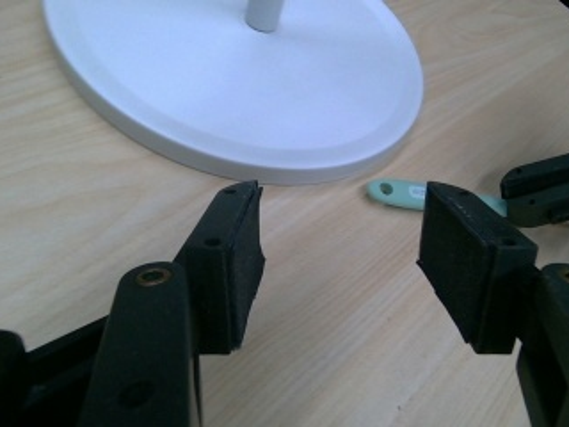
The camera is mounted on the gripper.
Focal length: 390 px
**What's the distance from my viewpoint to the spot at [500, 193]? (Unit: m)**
about 0.221 m

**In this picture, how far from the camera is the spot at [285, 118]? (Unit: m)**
about 0.190 m

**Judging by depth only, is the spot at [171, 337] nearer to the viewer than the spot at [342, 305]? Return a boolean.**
true

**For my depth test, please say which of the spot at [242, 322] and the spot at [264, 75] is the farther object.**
the spot at [264, 75]

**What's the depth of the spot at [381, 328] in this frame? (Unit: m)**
about 0.159 m

